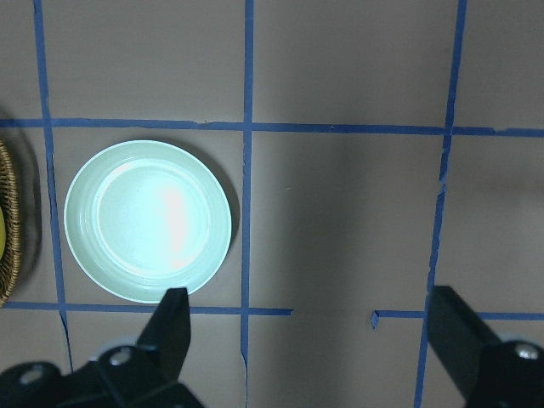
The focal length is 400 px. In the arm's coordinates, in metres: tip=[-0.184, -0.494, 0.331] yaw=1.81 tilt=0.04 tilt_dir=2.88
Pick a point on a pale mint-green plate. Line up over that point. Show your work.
Pale mint-green plate: at (148, 221)
Where the gripper would land: (288, 188)
Error right in the picture ≈ -0.174 m
Error up in the picture ≈ -0.037 m
Picture right, in the arm's axes = (cos(yaw), sin(yaw)) = (cos(1.81), sin(1.81)) = (-0.237, 0.972)
Picture up, in the arm's axes = (-sin(yaw), cos(yaw)) = (-0.972, -0.237)
Move = error right · picture right + error up · picture up = -0.174 · (-0.237, 0.972) + (-0.037) · (-0.972, -0.237) = (0.077, -0.160) m
New position = tip + move = (-0.184, -0.494) + (0.077, -0.160) = (-0.107, -0.654) m
Distance to move = √(0.077² + (-0.160)²) = 0.178 m
Lined up before moving (within 0.02 m)? 0.178 ≥ 0.02, so no
